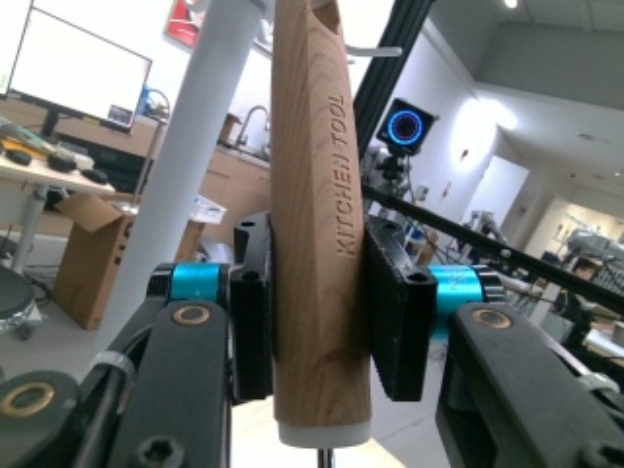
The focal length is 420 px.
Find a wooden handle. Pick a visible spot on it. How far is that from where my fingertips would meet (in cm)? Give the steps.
Where the fingertips would meet: pixel (311, 261), depth ≈ 11.4 cm
Wooden handle: pixel (322, 355), depth ≈ 8.8 cm
Ahead = object depth - fingertip depth = 8.8 - 11.4 = -2.6 cm
Right of the fingertips ≈ 0.0 cm
Down from the fingertips ≈ 1.8 cm
Straight-line distance = √(ahead² + right² + down²) = √((-2.6)² + 0.0² + 1.8²) = 3.2 cm
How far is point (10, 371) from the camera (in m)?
1.370
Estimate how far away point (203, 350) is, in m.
0.063
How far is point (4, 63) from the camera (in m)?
1.396
